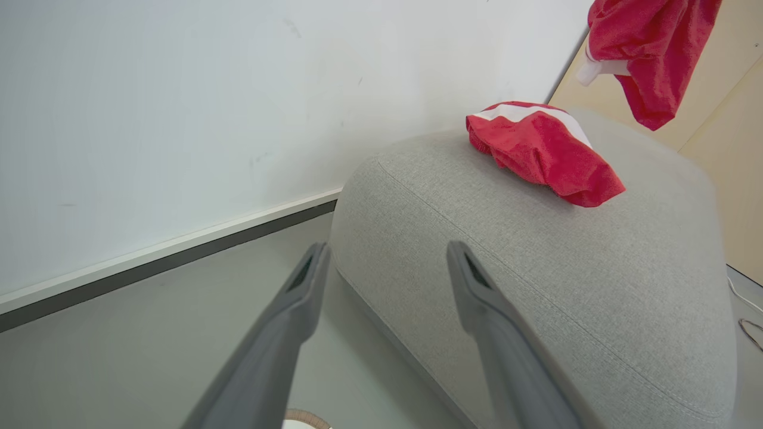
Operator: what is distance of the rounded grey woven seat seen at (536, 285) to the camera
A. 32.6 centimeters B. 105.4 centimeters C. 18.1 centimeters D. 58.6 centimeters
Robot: A
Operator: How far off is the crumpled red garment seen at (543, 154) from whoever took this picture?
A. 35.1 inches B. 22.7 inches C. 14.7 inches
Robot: C
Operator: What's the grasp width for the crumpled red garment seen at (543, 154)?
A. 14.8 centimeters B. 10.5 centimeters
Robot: B
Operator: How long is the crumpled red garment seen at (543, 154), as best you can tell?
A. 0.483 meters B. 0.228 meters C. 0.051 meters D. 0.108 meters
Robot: B
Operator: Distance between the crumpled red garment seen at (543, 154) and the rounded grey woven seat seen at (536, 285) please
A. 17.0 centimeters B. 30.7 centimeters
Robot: A
